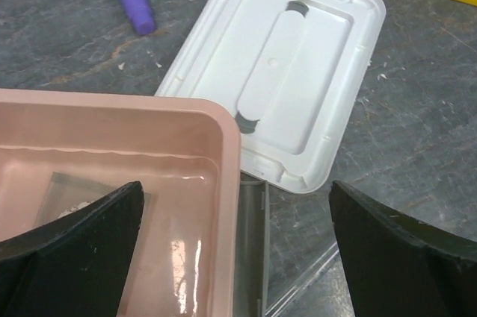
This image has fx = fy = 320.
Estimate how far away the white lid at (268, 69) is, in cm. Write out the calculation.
Actual size ≈ 22.1 cm
Endpoints: (186, 40), (354, 100)
Size in pixels = √((354 − 186)² + (100 − 40)²) = 178 px
Distance = focal length × actual size ÷ size in pixels = 320 × 22.1 ÷ 178 = 39.7 cm
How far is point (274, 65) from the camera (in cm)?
40.9
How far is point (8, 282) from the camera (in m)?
0.062
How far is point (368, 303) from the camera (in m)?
0.105
